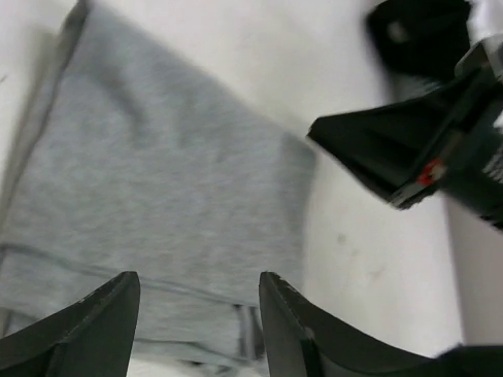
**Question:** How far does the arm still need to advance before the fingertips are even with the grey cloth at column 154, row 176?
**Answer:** Approximately 10.0 centimetres.

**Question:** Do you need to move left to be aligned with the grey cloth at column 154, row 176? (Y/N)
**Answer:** Y

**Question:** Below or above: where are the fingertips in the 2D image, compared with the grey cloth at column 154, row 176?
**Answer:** Below.

